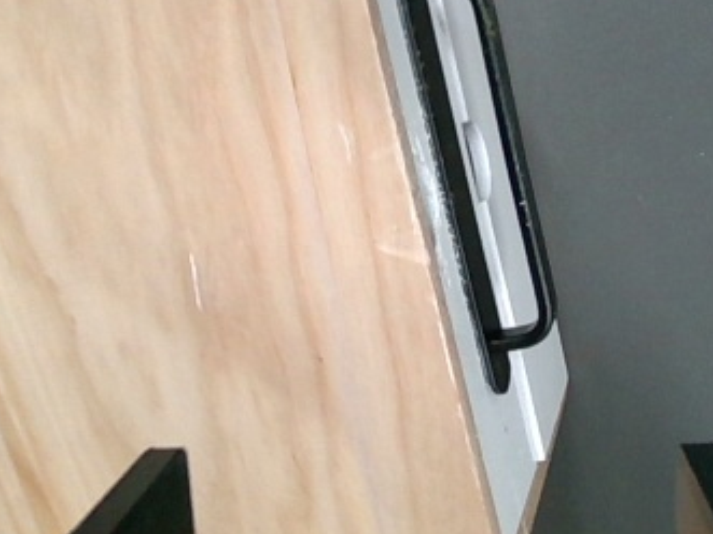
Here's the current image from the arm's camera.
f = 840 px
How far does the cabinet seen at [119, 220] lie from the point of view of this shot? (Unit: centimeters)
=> 36.0 cm
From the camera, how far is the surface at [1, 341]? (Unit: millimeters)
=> 402 mm
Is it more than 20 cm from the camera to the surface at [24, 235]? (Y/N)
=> Y
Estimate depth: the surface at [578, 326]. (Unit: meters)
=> 0.528 m
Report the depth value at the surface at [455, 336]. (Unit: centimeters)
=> 33.6 cm
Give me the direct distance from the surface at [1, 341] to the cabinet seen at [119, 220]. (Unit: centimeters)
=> 8.9 cm
